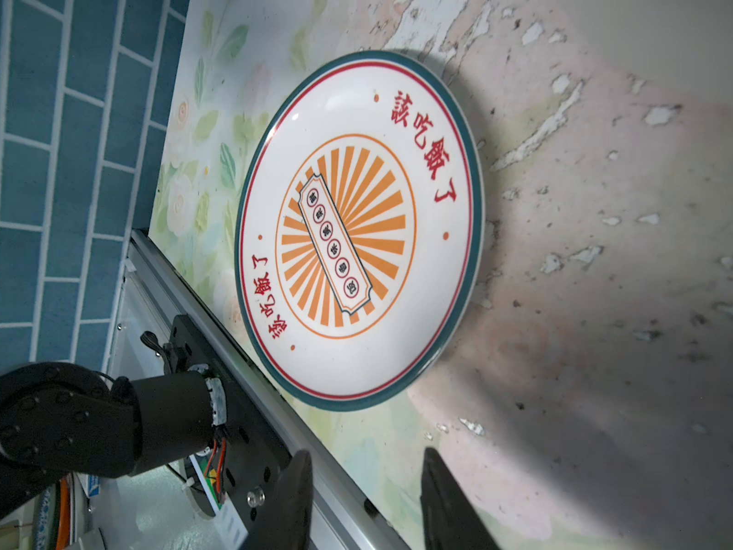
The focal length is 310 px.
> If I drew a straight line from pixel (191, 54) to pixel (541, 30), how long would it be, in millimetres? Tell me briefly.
~360 mm
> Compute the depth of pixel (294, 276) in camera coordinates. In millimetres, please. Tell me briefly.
Roughly 207 mm.
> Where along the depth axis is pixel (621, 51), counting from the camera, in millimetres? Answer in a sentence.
I'd estimate 114 mm.
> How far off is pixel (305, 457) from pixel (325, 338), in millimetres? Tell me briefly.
Approximately 100 mm.
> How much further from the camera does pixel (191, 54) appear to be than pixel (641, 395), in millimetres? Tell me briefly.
237 mm more distance.
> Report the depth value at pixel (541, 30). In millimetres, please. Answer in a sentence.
Pixel (541, 30) sits about 130 mm away.
